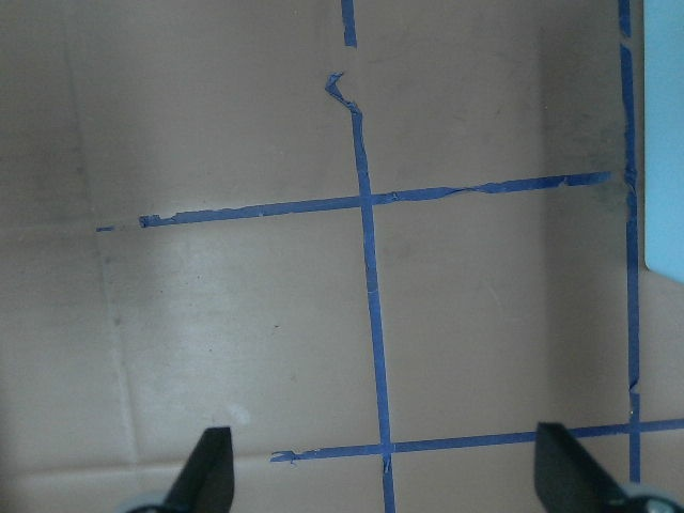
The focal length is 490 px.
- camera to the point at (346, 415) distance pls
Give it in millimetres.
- The point at (346, 415) sits about 479 mm away.
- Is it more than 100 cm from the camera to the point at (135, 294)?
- No.
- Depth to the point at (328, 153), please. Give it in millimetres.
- I'd say 446 mm.
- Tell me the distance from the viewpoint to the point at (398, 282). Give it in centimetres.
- 46.1 cm, roughly.
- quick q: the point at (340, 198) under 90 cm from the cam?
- Yes.
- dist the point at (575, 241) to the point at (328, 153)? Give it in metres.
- Around 0.240 m.
